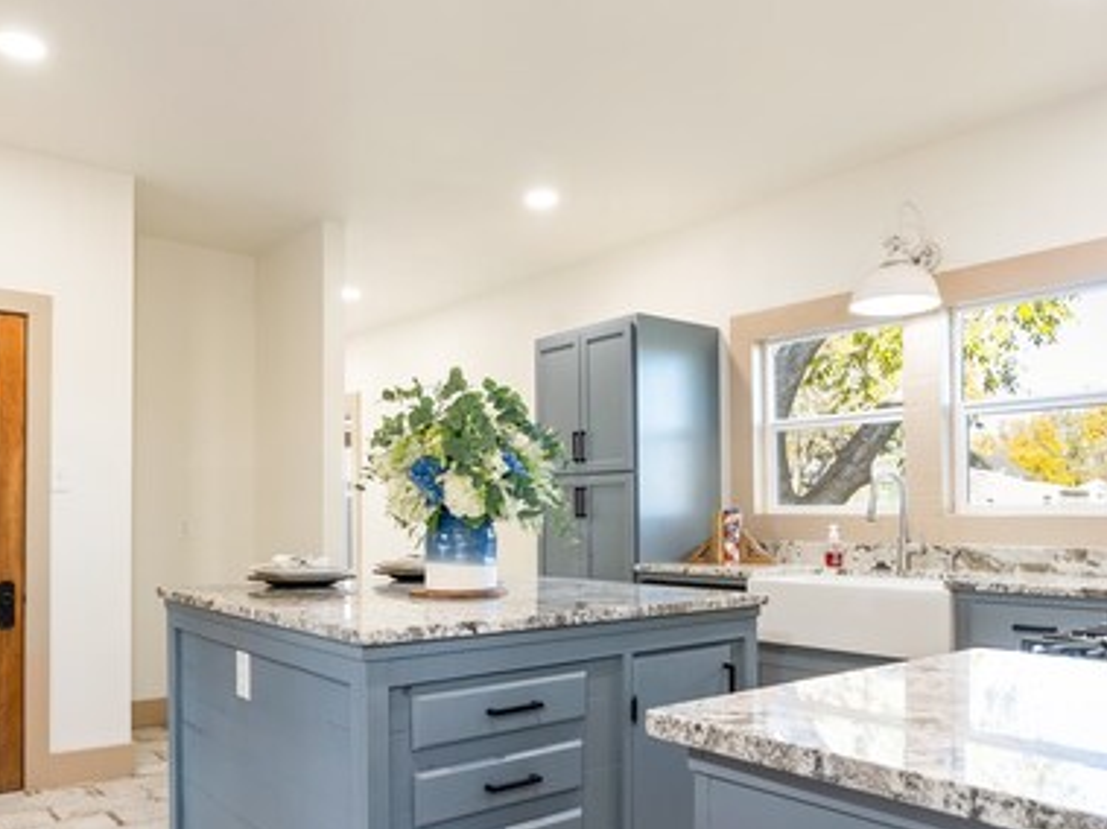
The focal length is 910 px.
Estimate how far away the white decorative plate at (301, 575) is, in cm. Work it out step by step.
Edge pixels: (250, 570), (356, 576)
Real size: about 33.0 cm
Size in pixels = sqrt((356 - 250)^2 + (576 - 570)^2) = 106 px
Depth = focal length * real size / size in pixels = 910 * 33.0 / 106 = 283.3 cm
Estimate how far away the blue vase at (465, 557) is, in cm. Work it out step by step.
Edge pixels: (450, 511), (450, 594)
Real size: about 23.1 cm
Size in pixels = 594 - 511 = 83 px
Depth = focal length * real size / size in pixels = 910 * 23.1 / 83 = 253.3 cm
